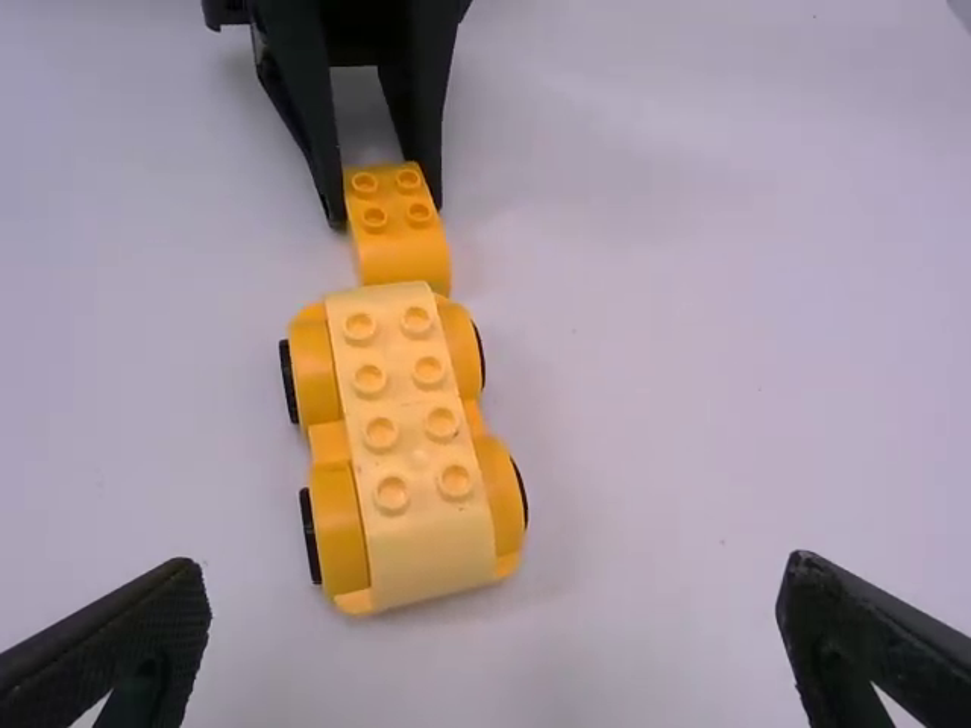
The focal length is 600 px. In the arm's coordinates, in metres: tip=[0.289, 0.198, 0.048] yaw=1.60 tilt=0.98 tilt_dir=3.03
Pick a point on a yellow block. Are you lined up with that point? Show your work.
Yellow block: pixel (422, 499)
Spot straight below the gripper: (427, 639)
Offset right in the image ≈ -0.008 m
Offset up in the image ≈ 0.028 m
Image right, in the arm's axes = (cos(yaw), sin(yaw)) = (cos(1.60), sin(1.60)) = (-0.029, 1.000)
Image up, in the arm's axes = (-sin(yaw), cos(yaw)) = (-1.000, -0.029)
Move = offset right × image right + offset up × image up = -0.008 × (-0.029, 1.000) + 0.028 × (-1.000, -0.029) = (-0.028, -0.009) m
New position = tip + move = (0.289, 0.198) + (-0.028, -0.009) = (0.261, 0.189) m
Distance to move = √((-0.028)² + (-0.009)²) = 0.029 m
Lined up (within 0.02 m)? 0.029 ≥ 0.02, so no
